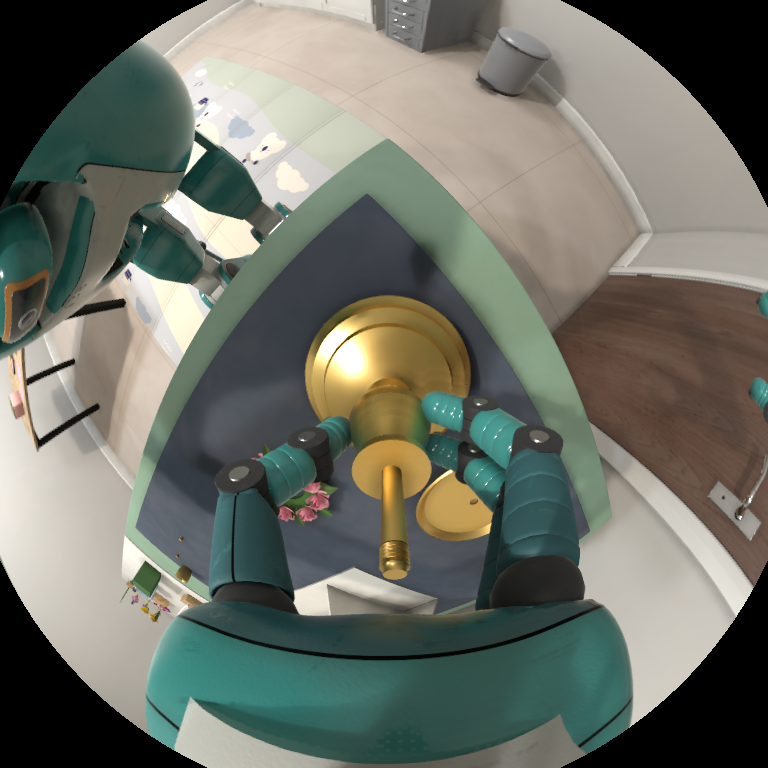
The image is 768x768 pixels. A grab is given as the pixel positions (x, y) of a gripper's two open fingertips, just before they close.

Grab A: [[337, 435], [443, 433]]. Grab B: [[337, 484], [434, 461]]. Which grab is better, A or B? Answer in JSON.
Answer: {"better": "B", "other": "misses"}

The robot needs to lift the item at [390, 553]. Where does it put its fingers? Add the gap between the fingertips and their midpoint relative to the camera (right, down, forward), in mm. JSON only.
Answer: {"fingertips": [[347, 495], [438, 492]], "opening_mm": 31, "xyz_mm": [3, 37, 79]}

